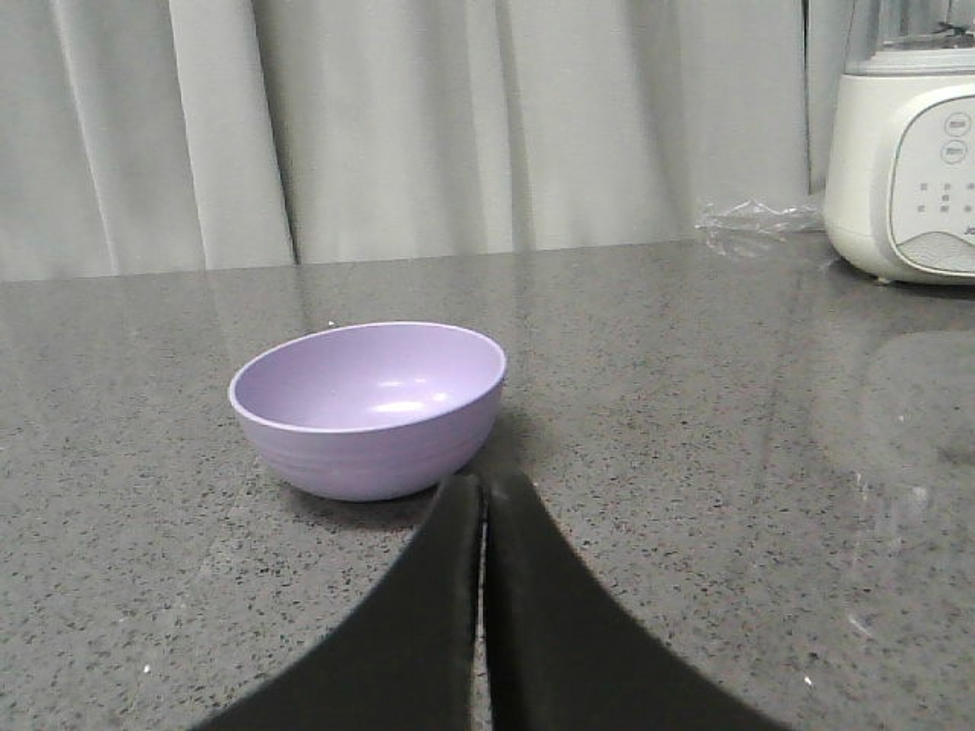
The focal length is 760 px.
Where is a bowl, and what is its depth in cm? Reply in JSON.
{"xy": [360, 411], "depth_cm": 41.9}
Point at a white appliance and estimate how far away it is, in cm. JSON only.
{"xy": [899, 204], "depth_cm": 57.7}
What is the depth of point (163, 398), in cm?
50.2
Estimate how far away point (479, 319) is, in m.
0.619
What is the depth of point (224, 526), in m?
0.357
